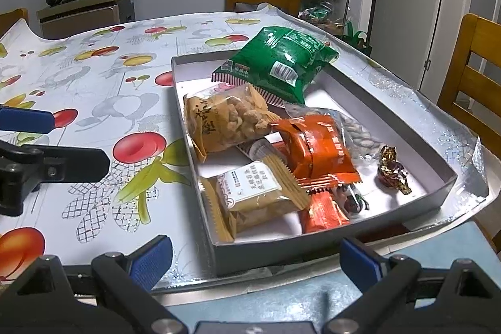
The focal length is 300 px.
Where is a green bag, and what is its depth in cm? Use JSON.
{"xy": [284, 61], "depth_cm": 29.6}
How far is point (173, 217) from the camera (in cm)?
21.2
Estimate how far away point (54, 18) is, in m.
0.98
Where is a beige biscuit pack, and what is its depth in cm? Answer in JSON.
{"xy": [256, 193], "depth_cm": 19.0}
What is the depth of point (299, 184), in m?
0.20
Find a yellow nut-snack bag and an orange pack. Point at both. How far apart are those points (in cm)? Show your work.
Yellow nut-snack bag: pixel (228, 119), depth: about 23.4 cm
Orange pack: pixel (318, 145), depth: about 21.0 cm
Gap in the image plane: about 7.0 cm
Depth gap = 23.4 - 21.0 = 2.4 cm
Total distance = sqrt(gap in the image plane^2 + depth gap^2) = sqrt(7.0^2 + 2.4^2) = 7.4 cm
